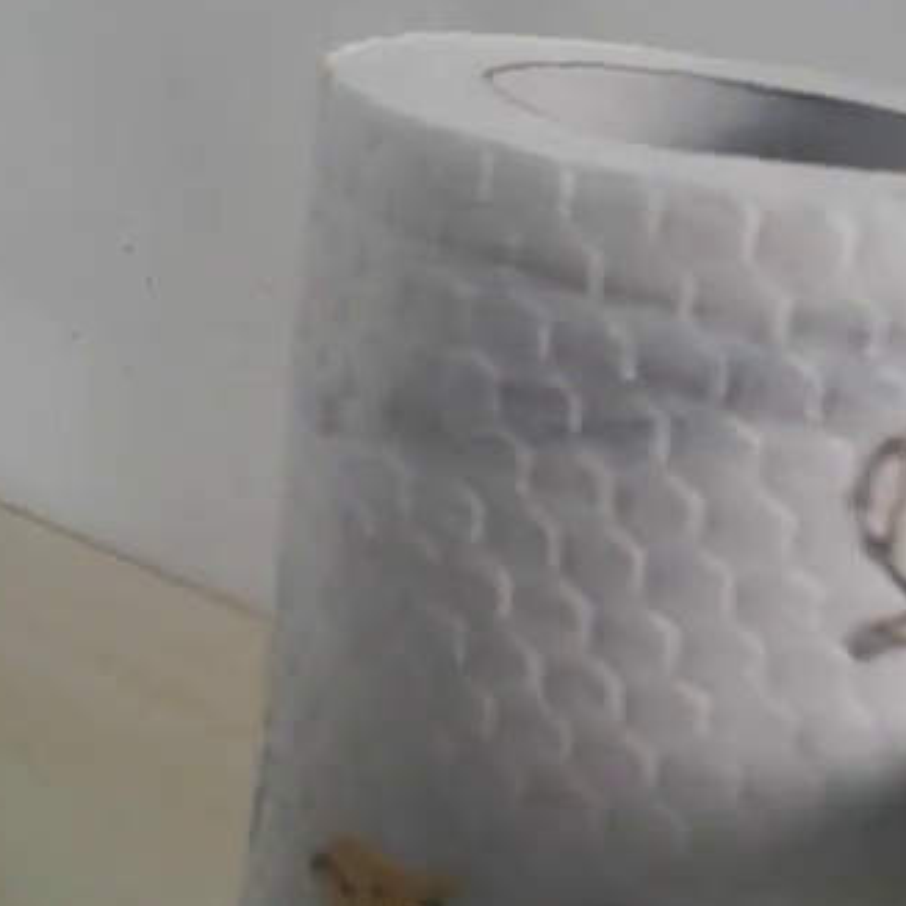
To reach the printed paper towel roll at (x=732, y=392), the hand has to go right.
